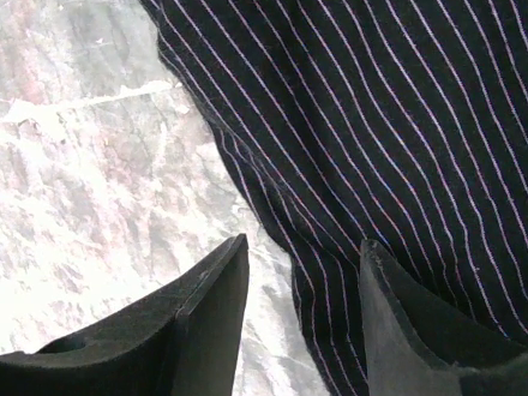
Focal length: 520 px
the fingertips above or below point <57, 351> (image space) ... above
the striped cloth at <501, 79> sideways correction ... right 4.4 centimeters
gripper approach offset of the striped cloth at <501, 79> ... 0.8 centimeters
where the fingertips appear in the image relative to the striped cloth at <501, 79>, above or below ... below
